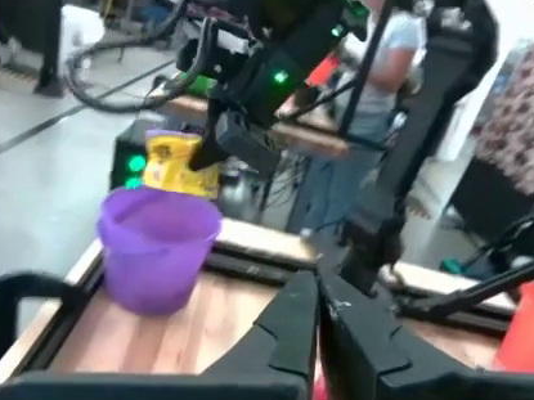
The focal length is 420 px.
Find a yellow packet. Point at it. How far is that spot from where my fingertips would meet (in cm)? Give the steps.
Where the fingertips would meet: pixel (320, 293), depth ~ 11.0 cm
Yellow packet: pixel (169, 176), depth ~ 46.2 cm
Ahead = object depth - fingertip depth = 46.2 - 11.0 = 35.2 cm
Right of the fingertips ~ -13.5 cm
Down from the fingertips ~ -6.8 cm
Straight-line distance = sqrt(ahead**2 + right**2 + down**2) = sqrt(35.2**2 + (-13.5)**2 + (-6.8)**2) = 38.3 cm
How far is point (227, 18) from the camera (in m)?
0.336
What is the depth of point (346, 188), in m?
1.808
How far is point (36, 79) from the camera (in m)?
3.961
